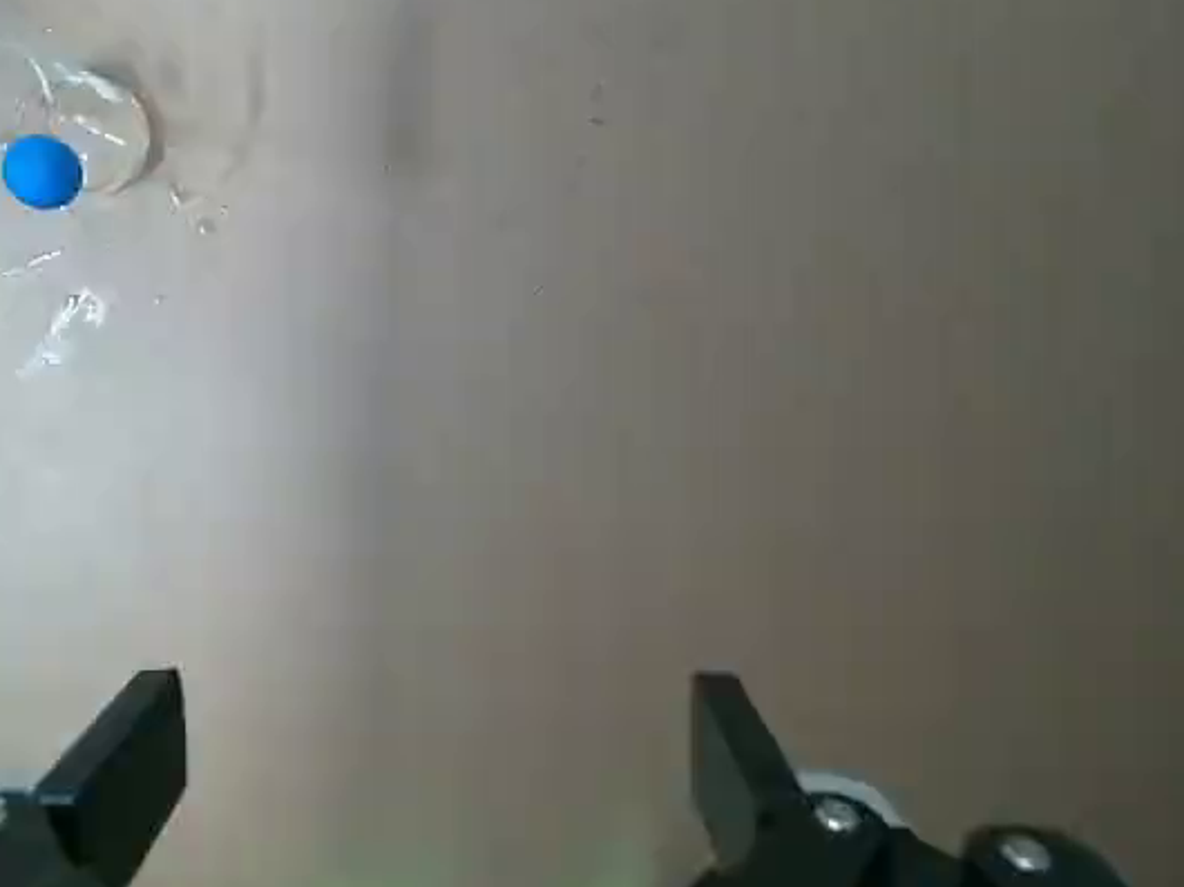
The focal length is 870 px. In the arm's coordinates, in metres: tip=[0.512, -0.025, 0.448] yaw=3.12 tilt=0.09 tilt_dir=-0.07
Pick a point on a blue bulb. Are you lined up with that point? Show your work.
Blue bulb: at (39, 164)
Spot straight below the gripper: (538, 386)
Gap right in the image ≈ -0.225 m
Gap up in the image ≈ 0.129 m
Image right, in the arm's axes = (cos(yaw), sin(yaw)) = (cos(3.12), sin(3.12)) = (-1.000, 0.022)
Image up, in the arm's axes = (-sin(yaw), cos(yaw)) = (-0.022, -1.000)
Move = gap right × image right + gap up × image up = -0.225 × (-1.000, 0.022) + 0.129 × (-0.022, -1.000) = (0.222, -0.134) m
Goal = tip + move = (0.512, -0.025) + (0.222, -0.134) = (0.734, -0.159) m
Length of the move = √(0.222² + (-0.134)²) = 0.259 m
Lined up (within 0.02 m)? 0.259 ≥ 0.02, so no
